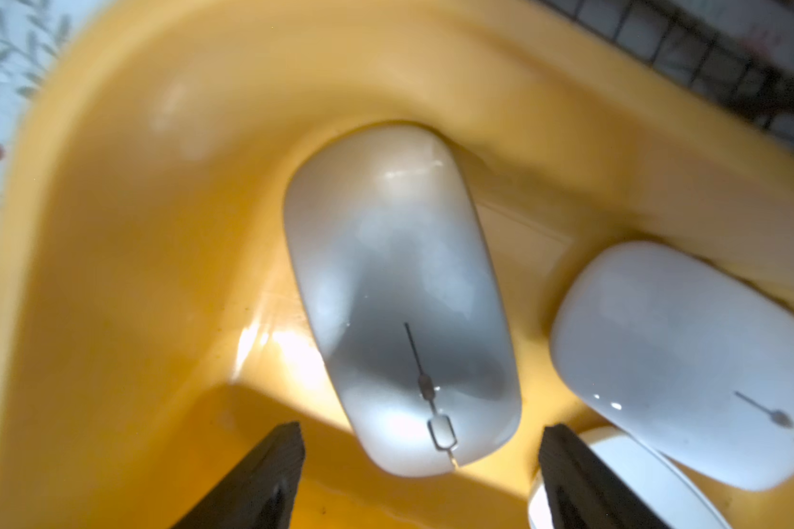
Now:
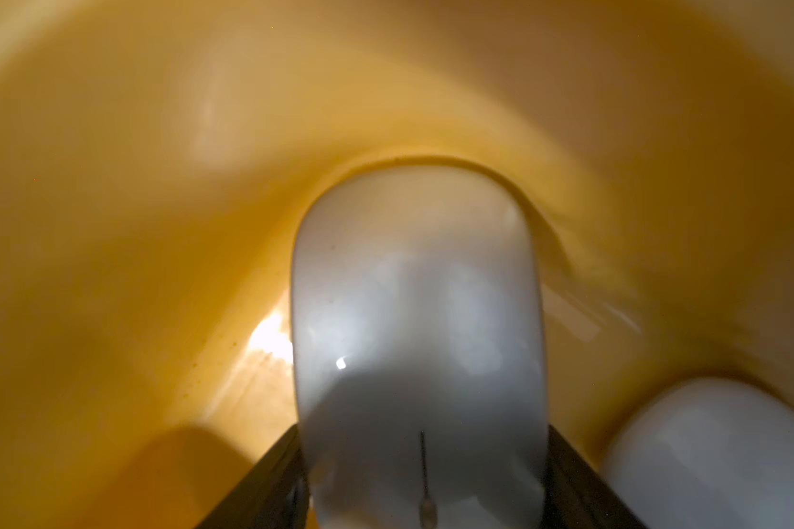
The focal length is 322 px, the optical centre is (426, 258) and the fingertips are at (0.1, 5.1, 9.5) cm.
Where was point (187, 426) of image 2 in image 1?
[224, 384]
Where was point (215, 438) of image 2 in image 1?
[250, 390]
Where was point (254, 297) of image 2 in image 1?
[253, 267]
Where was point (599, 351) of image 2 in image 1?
[536, 254]
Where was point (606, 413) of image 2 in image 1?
[549, 296]
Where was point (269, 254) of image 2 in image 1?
[256, 229]
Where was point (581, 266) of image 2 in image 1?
[507, 182]
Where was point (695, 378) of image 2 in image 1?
[609, 250]
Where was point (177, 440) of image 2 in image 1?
[220, 395]
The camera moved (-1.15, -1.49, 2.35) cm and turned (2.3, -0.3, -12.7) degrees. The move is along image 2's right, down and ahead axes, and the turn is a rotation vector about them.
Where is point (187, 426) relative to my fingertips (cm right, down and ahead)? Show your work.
Match in image 1: (224, 384)
Lens distortion: small
With the camera's turn undone = (224, 384) rotated by (-2.3, 0.3, 12.7) degrees = (199, 350)
Parallax in y = 350 - 426 = -76 px
Pixels from centre = 350 - 258 = 92 px
Depth = (focal length · move down - pixels from centre · move ahead) / parallax = (322 · (-1.49) - 92 · 2.35) / (-76) = (-479.78 - 216.2) / (-76) = -695.98 / (-76) = 9.2 cm
Right of the camera ≈ -6.8 cm
Down from the camera ≈ 4.5 cm
From the fingertips = (right, down, depth) - fingertips = (-6.8, 4.5, 9.2) - (0.1, 5.1, 9.5) = (-6.9, -0.6, -0.3) cm
Would closing now pinch that exact spot? no
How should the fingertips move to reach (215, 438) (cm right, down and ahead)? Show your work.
Match in image 1: (250, 390)
Lens distortion: small
With the camera's turn undone = (250, 390) rotated by (-2.3, 0.3, 12.7) degrees = (223, 362)
Parallax in y = 362 - 438 = -76 px
Pixels from centre = 362 - 258 = 104 px
Depth = (focal length · move down - pixels from centre · move ahead) / parallax = (322 · (-1.49) - 104 · 2.35) / (-76) = (-479.78 - 244.4) / (-76) = -724.18 / (-76) = 9.5 cm
Right of the camera ≈ -6.3 cm
Down from the camera ≈ 5.0 cm
From the fingertips = (right, down, depth) - fingertips = (-6.3, 5.0, 9.5) - (0.1, 5.1, 9.5) = (-6.4, -0.1, 0.0) cm
Would closing now pinch that exact spot? no
